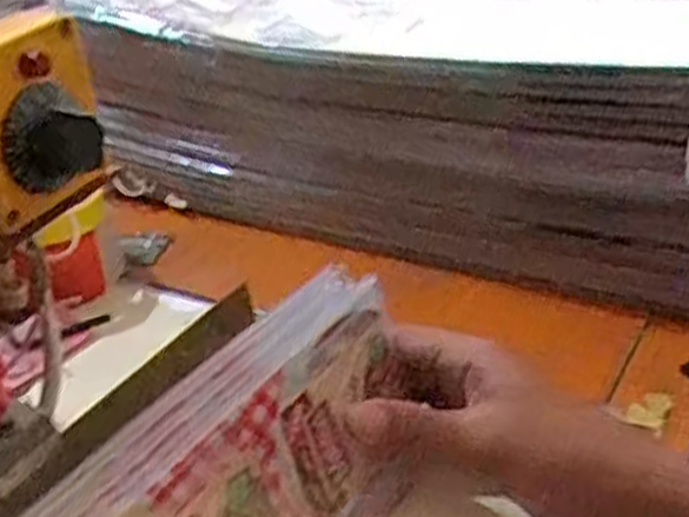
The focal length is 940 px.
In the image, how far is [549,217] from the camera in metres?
0.619

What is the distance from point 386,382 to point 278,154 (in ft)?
1.041

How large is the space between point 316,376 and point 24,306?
148mm

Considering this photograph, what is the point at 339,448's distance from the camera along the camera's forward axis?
1.521ft

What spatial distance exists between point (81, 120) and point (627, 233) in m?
0.353

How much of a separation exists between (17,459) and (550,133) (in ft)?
1.201

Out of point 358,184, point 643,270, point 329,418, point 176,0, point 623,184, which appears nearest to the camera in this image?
point 329,418

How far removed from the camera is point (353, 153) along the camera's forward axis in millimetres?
712

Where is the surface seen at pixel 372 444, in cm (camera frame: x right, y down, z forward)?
(1.4, 9.2, 47.3)

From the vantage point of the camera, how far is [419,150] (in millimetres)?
663

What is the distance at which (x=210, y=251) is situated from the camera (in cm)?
78.4

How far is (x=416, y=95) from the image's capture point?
0.638 metres

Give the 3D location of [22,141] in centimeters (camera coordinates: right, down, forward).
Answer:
(-13.7, -5.0, 39.3)

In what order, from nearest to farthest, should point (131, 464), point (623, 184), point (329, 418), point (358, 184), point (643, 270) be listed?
1. point (131, 464)
2. point (329, 418)
3. point (623, 184)
4. point (643, 270)
5. point (358, 184)

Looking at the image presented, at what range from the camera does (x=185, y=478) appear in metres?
0.383

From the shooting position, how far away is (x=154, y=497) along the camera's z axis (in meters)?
0.369

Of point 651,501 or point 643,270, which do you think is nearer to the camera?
point 651,501

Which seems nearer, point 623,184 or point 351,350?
point 351,350

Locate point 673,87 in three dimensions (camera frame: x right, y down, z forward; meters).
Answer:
(0.186, -0.097, 0.548)

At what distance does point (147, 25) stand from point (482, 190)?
33.4 centimetres

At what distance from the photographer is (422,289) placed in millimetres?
719

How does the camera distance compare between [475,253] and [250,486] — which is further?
[475,253]

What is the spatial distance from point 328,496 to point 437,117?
281 millimetres
